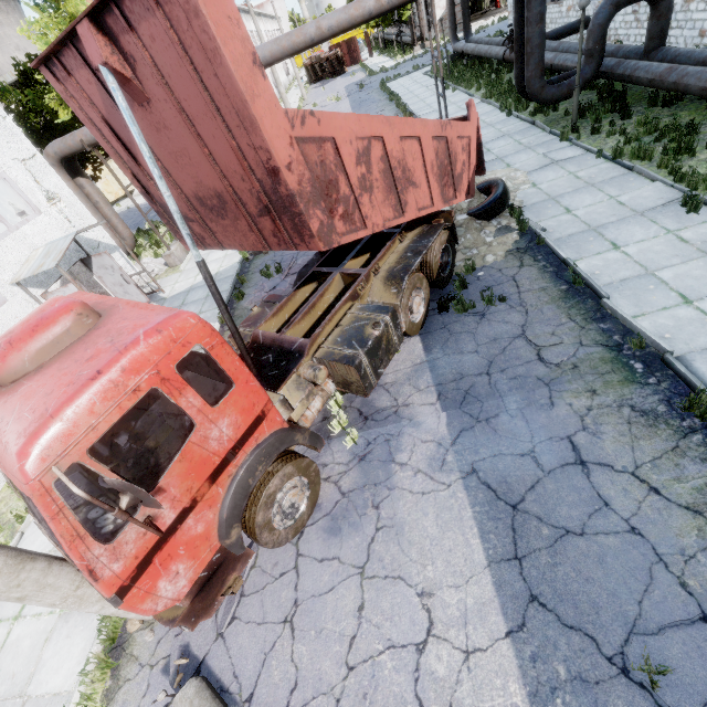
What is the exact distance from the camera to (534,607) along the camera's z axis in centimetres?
388

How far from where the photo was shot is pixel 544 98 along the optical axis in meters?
12.2

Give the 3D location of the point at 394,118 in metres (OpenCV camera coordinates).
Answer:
(0.60, -3.38, 5.09)

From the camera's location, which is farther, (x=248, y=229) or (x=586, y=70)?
(x=586, y=70)

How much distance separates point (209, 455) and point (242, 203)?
3.02 meters

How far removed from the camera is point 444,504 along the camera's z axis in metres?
4.94

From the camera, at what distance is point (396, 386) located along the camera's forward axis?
6723mm

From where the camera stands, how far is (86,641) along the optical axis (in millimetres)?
5180

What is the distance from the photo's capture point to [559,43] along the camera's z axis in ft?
53.1

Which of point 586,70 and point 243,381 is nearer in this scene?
point 243,381

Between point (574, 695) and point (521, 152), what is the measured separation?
14026 millimetres

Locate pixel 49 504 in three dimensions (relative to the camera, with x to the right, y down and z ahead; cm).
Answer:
(-223, 111, 259)

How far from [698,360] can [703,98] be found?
1115 centimetres

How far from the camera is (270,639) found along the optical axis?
447 centimetres

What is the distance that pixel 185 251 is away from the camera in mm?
15945

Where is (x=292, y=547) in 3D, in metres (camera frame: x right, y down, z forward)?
(-0.90, 2.85, 5.20)

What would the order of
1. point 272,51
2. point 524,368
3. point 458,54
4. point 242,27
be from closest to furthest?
point 242,27 → point 524,368 → point 272,51 → point 458,54

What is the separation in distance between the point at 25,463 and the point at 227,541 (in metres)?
2.17

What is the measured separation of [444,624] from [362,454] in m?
2.51

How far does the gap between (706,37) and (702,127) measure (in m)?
7.34

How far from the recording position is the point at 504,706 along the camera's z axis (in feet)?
11.3

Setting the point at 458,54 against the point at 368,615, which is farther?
the point at 458,54

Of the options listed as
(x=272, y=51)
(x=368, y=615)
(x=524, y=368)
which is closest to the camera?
(x=368, y=615)
